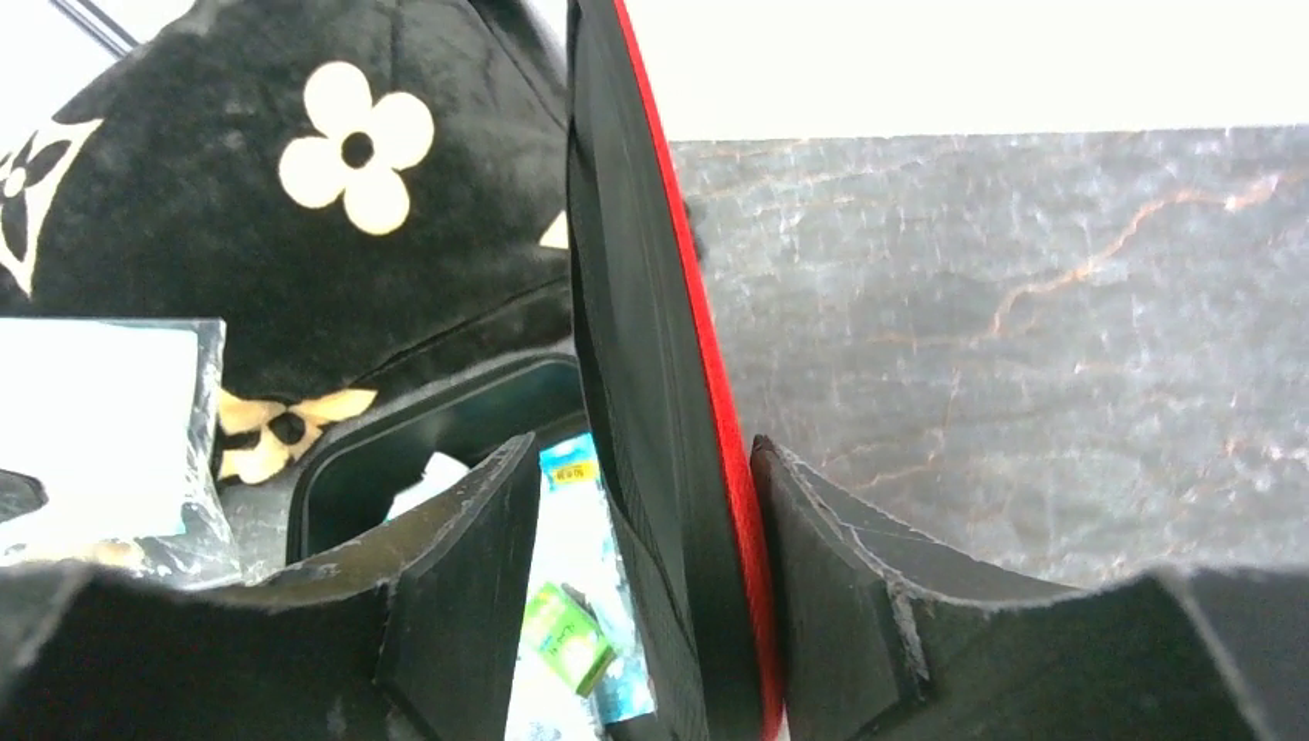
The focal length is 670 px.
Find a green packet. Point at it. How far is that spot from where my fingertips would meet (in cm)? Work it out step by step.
Where the fingertips would meet: pixel (643, 448), depth ~ 15.0 cm
Green packet: pixel (565, 639), depth ~ 37.2 cm
Forward = object depth - fingertip depth = 37.2 - 15.0 = 22.2 cm
Right of the fingertips ~ -4.6 cm
Down from the fingertips ~ 13.2 cm
Total distance = sqrt(forward**2 + right**2 + down**2) = sqrt(22.2**2 + (-4.6)**2 + 13.2**2) = 26.2 cm
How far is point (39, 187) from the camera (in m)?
0.468
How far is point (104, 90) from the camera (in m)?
0.471
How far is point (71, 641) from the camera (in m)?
0.035
